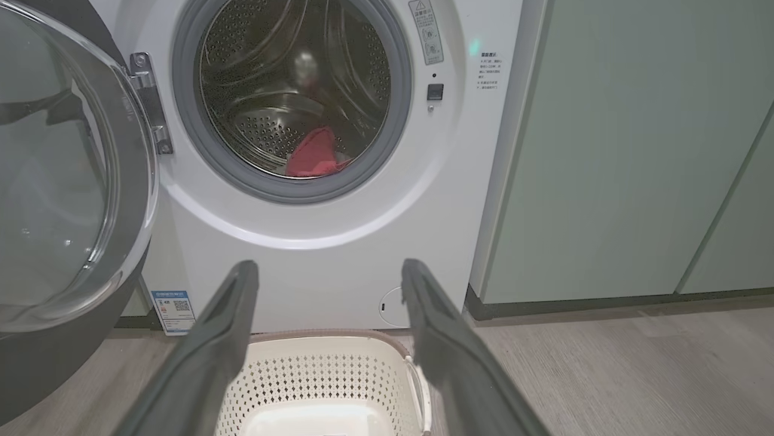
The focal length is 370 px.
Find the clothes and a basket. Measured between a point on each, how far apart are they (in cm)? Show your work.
Clothes: at (313, 155), depth ≈ 74.9 cm
Basket: at (320, 373), depth ≈ 61.7 cm
Gap across the image ≈ 39.2 cm
Depth gap = 74.9 - 61.7 = 13.2 cm
Straight-line distance = √(gap across the image² + depth gap²) = √(39.2² + 13.2²) = 41.4 cm
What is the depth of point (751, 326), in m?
0.755
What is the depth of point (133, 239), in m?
0.395
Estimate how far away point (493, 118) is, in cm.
52.9
